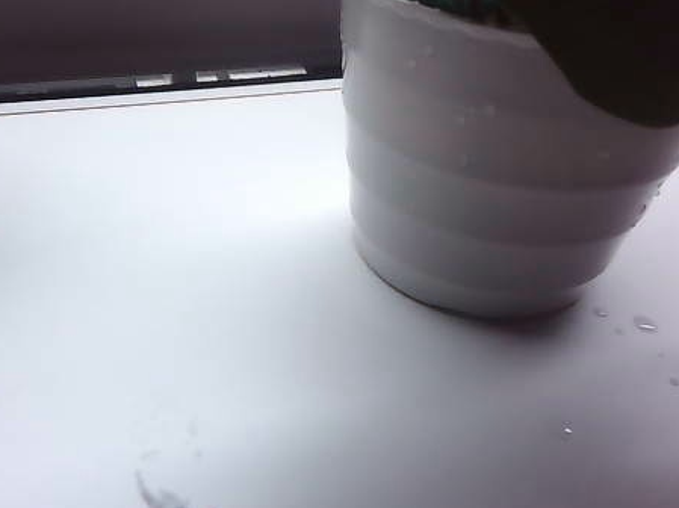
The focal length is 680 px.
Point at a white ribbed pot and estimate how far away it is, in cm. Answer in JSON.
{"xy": [499, 188], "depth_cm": 24.9}
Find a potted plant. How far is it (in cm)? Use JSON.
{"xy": [513, 153], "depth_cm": 23.7}
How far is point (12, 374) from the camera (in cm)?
27.0
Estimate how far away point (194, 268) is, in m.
0.327
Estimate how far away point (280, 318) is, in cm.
30.0
